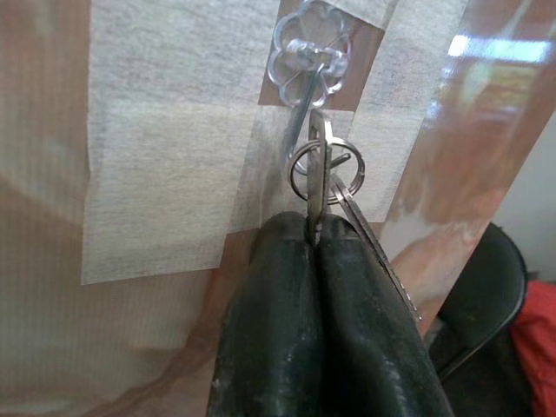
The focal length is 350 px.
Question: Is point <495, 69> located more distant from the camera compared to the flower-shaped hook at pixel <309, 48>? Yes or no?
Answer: yes

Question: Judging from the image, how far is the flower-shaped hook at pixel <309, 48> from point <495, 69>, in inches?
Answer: I'd say 3.5 inches.

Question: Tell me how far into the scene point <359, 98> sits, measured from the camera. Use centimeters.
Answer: 10.5 centimeters, roughly.

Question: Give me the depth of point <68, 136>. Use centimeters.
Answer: It's about 7.1 centimeters away.

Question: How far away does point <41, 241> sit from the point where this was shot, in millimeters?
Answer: Around 77 millimeters.

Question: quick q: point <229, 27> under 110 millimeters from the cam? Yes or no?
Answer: yes

